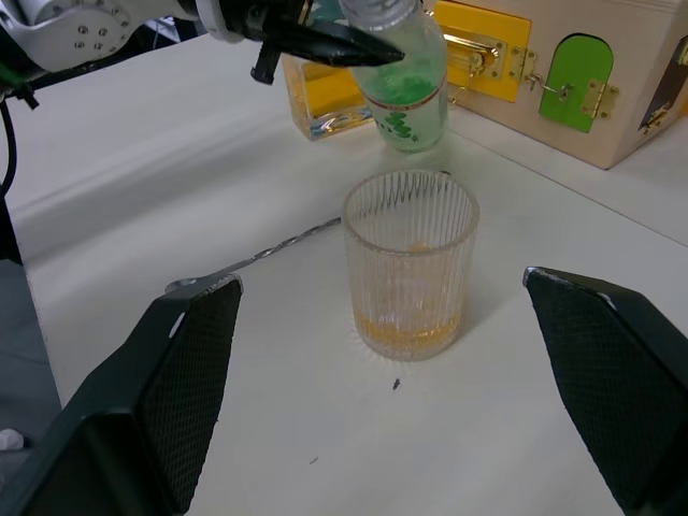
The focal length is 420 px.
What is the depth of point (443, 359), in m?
0.256
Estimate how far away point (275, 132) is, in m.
0.469
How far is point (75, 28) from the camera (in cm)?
27.4
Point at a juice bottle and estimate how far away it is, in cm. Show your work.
Location: (403, 81)
Edge pixels: (356, 80), (446, 64)
Apparent size = sqrt((446 - 356)^2 + (80 - 64)^2) = 91 px
Real size ≈ 7.2 cm
Distance = focal length * real size / apparent size = 420 * 7.2 / 91 = 33.2 cm
